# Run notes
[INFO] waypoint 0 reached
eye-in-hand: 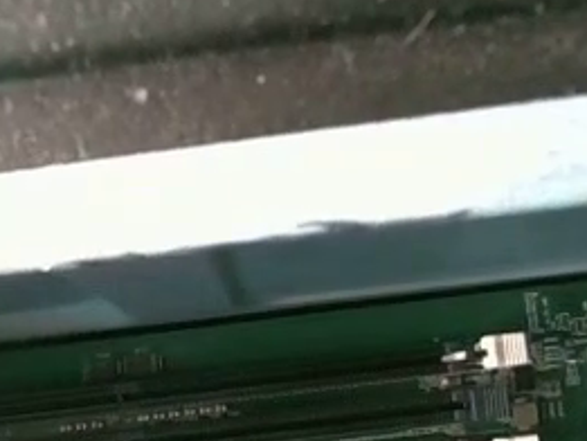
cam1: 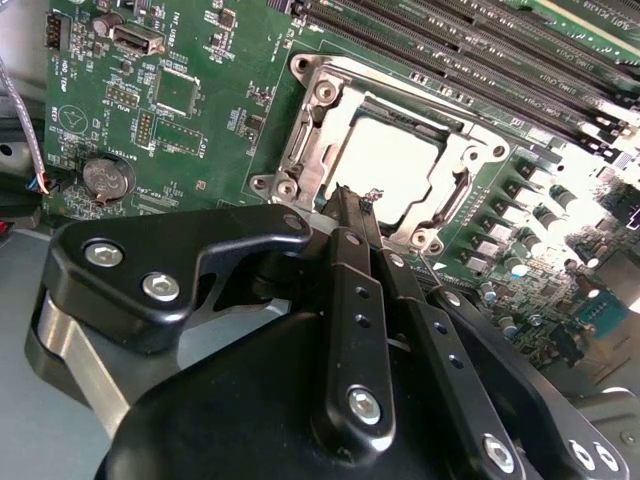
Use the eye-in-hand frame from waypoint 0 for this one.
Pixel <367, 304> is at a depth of 193 mm.
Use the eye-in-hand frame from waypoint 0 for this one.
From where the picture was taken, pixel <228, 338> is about 192 mm away.
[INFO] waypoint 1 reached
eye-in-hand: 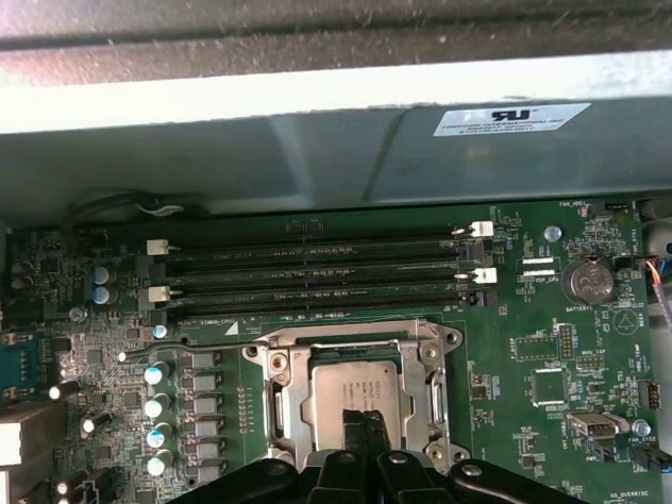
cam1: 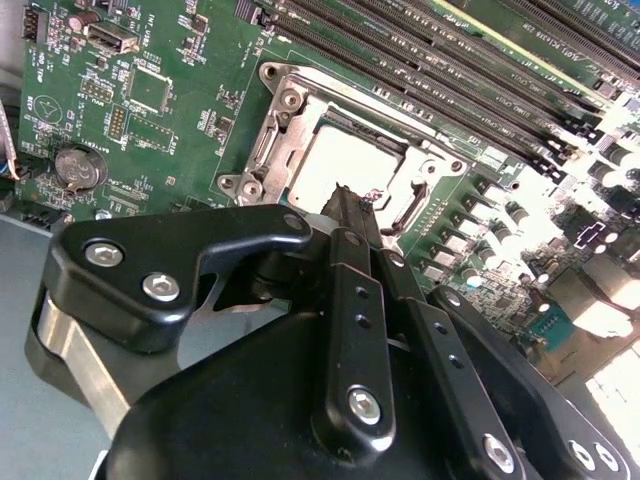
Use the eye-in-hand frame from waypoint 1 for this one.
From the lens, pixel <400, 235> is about 199 mm away.
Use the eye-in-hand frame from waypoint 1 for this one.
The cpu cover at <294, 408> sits 188 mm from the camera.
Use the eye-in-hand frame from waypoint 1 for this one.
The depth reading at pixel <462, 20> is 52 mm.
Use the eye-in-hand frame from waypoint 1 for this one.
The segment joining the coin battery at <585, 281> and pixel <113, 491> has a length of 242 mm.
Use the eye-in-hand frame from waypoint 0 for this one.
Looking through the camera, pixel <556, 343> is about 194 mm away.
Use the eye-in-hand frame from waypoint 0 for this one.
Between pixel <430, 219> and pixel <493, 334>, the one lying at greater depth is pixel <493, 334>.
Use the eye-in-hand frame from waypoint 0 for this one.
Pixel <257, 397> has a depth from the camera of 188 mm.
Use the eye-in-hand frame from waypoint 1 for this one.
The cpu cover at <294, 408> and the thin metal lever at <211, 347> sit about 47 mm from each other.
